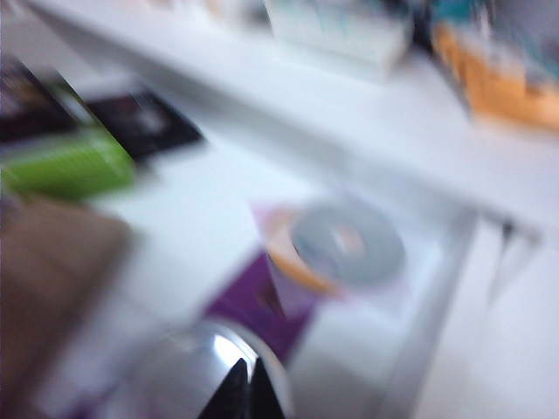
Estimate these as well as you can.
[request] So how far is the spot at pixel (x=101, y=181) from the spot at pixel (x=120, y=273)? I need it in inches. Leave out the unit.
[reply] 3.9
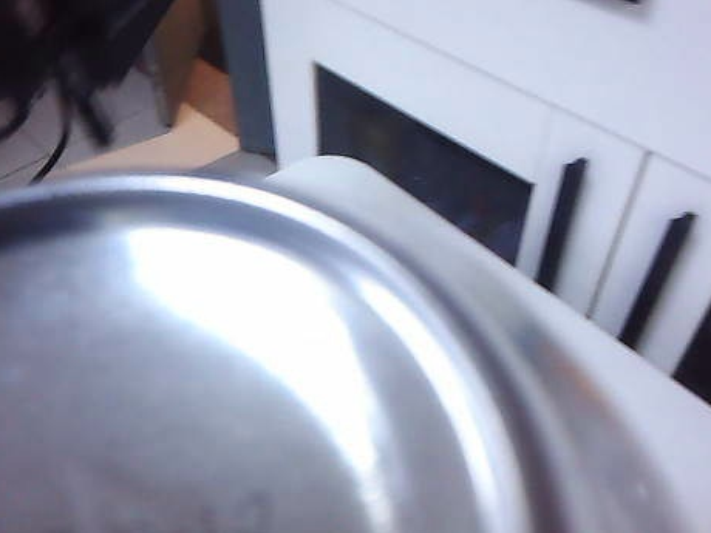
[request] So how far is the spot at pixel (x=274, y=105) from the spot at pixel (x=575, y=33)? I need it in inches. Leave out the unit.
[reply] 15.4
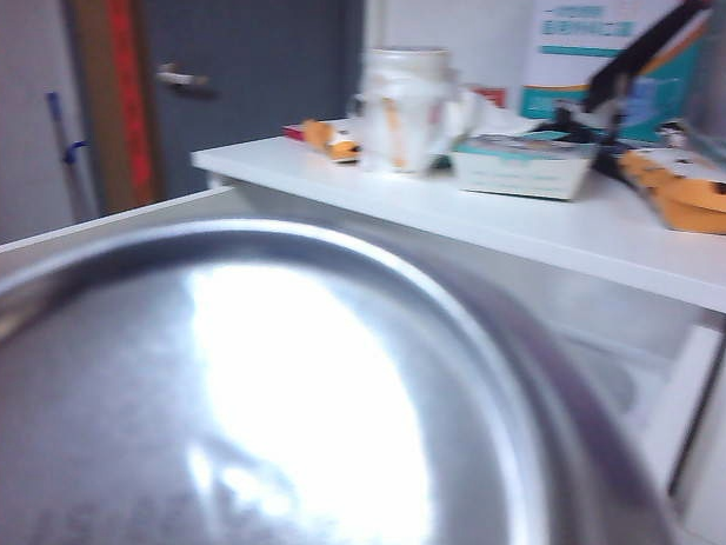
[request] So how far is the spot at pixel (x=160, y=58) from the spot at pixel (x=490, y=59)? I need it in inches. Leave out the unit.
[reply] 36.0
